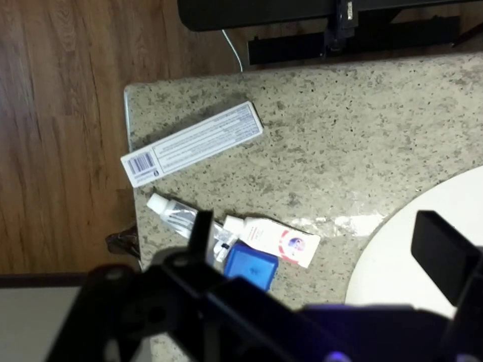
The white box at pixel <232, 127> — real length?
It comes to about 14.4cm.
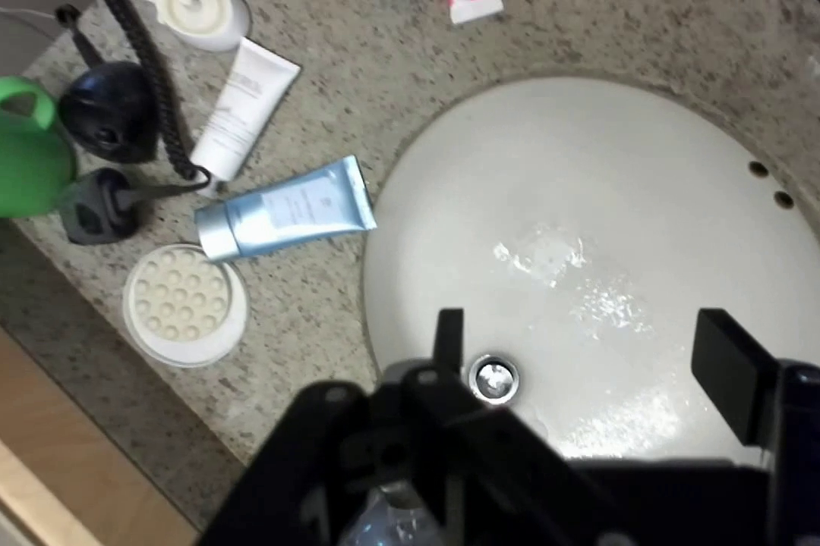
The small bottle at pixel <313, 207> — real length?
It comes to about 12.1cm.
